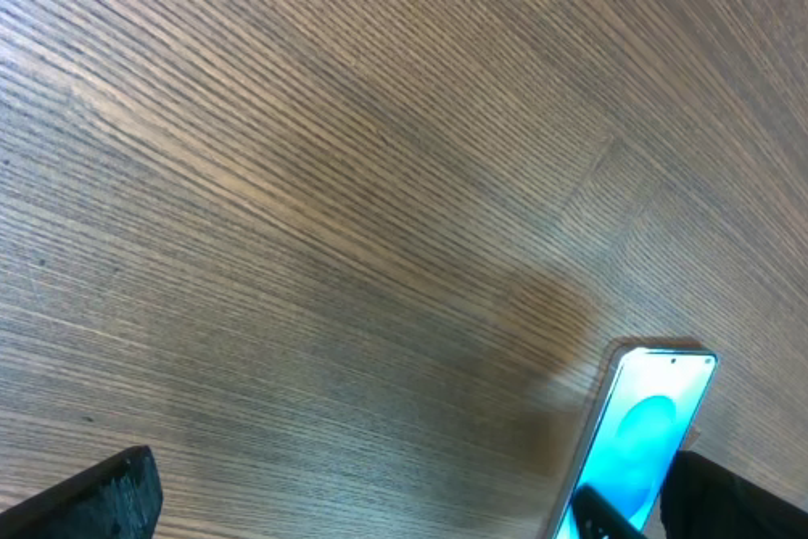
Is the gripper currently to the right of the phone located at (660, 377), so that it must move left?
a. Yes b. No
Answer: b. No
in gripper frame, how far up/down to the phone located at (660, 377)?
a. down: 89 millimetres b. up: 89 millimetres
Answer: a. down: 89 millimetres
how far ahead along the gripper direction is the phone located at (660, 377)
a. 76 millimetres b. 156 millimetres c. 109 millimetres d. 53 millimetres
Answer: b. 156 millimetres
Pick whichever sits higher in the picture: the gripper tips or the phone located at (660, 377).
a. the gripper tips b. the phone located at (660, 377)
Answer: b. the phone located at (660, 377)
